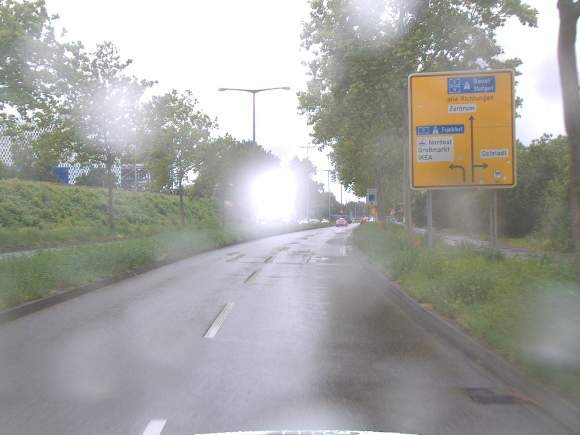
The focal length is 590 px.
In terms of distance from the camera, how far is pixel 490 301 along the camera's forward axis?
26.1 feet

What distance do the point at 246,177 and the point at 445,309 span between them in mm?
64813

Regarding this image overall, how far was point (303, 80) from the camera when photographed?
16527 millimetres

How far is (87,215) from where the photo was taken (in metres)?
65.2

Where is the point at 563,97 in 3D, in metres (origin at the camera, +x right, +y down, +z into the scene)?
(7.22, -3.03, 15.56)

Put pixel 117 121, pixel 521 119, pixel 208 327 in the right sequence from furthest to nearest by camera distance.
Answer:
pixel 117 121, pixel 521 119, pixel 208 327

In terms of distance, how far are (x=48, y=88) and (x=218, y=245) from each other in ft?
30.5

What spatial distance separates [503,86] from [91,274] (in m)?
11.7

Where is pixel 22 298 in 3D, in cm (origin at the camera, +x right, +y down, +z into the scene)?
(-406, 117, 885)

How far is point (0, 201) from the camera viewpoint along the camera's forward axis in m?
54.0

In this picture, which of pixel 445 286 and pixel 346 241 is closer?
pixel 445 286

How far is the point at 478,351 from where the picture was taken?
675cm

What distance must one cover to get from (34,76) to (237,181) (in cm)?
4860

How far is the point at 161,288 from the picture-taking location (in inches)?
470

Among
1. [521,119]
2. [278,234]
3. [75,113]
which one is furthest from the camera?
[278,234]

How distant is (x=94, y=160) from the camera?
136ft

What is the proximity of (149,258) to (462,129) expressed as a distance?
30.8 feet

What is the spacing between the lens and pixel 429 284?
9646 mm

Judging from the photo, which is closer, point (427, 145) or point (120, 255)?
point (120, 255)

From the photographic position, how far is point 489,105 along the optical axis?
53.2 feet

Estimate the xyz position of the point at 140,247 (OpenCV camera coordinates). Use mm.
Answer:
(-3895, 740, 15194)

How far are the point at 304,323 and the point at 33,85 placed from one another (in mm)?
17845

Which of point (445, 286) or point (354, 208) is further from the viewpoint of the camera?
point (354, 208)
